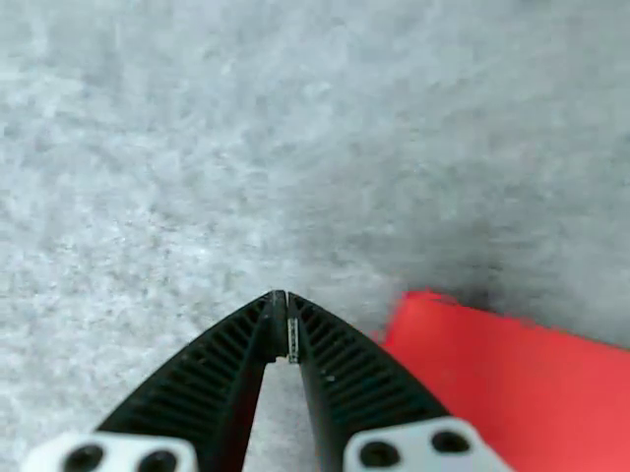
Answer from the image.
<question>How far away does point (195, 165) sit from the point where this was shot (cm)?</question>
<answer>Around 12.9 centimeters.</answer>
<question>How far away does point (25, 256) sit from the point where this was shot (cm)?</question>
<answer>Around 13.4 centimeters.</answer>
<question>How far away does point (62, 159) sit from the point where this was shot (cm)?</question>
<answer>Around 12.7 centimeters.</answer>
<question>How far away does point (299, 100) sit from the point where this was shot (cm)?</question>
<answer>Around 12.5 centimeters.</answer>
